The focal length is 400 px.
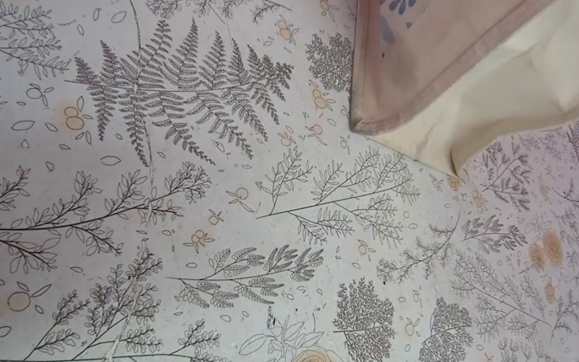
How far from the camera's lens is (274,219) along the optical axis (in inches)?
10.94

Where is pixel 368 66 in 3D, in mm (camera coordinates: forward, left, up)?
(347, -69, 92)

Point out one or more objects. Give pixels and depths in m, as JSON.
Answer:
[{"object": "cream canvas bag", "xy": [486, 10], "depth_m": 0.252}]

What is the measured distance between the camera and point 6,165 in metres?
0.212

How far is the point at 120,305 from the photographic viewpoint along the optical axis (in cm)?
21.8

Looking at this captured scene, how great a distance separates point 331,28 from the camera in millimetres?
361

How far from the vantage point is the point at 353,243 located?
1.004ft

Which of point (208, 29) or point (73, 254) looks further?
point (208, 29)

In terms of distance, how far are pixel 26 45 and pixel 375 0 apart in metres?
0.252

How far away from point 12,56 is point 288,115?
0.174 m

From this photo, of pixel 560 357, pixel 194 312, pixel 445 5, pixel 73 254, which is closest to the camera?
pixel 73 254

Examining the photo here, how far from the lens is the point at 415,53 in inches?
11.76

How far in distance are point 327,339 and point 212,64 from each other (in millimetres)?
198

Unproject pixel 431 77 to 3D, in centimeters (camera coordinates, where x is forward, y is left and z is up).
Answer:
(29.2, -10.5, 7.0)

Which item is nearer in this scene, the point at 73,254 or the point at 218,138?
the point at 73,254

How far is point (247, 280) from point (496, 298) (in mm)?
257

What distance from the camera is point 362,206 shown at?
1.052ft

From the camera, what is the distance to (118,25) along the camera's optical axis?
0.864 ft
